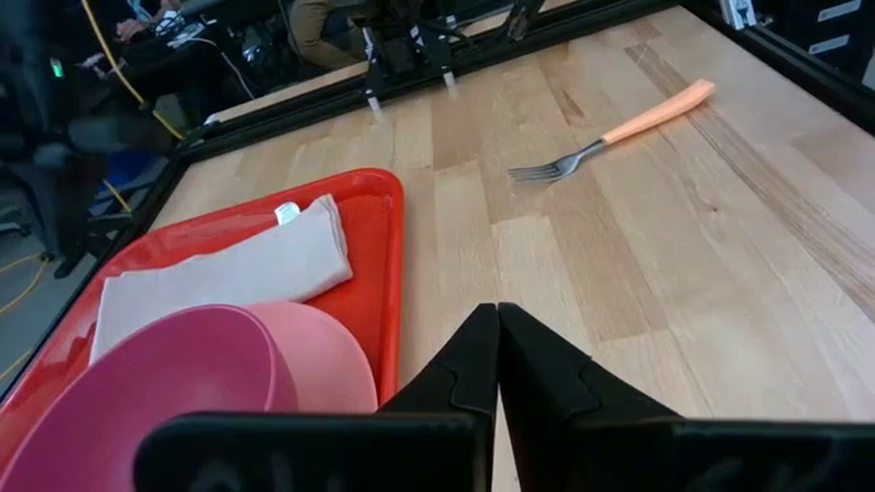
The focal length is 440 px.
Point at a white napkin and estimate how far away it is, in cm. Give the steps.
Position in the image: (287, 264)
Edges: (96, 331), (344, 236)
Apparent size = sqrt((344 - 96)^2 + (331 - 236)^2) = 266 px
Actual size: about 24.7 cm
Distance from the camera = focal length * actual size / apparent size = 440 * 24.7 / 266 = 40.9 cm
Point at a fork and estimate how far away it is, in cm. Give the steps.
Position in the image: (693, 94)
Edges: (518, 181), (714, 89)
Apparent size = sqrt((714 - 518)^2 + (181 - 89)^2) = 217 px
Actual size: about 19.5 cm
Distance from the camera = focal length * actual size / apparent size = 440 * 19.5 / 217 = 39.5 cm
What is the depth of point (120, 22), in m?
2.067
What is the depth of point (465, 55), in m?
0.592
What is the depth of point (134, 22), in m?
2.054
